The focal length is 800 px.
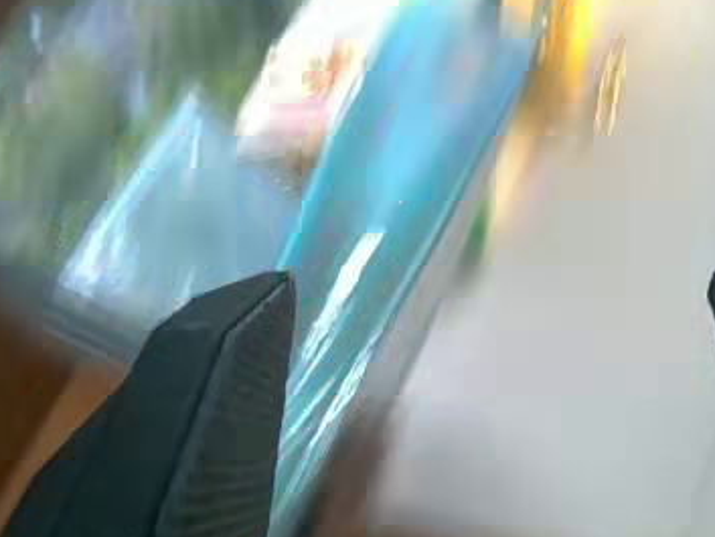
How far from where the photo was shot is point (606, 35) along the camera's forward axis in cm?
40.3

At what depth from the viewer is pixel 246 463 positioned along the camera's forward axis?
0.079 meters

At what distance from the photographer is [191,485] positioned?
0.066m

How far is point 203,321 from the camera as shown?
0.084m

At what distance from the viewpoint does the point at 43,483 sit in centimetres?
6.7
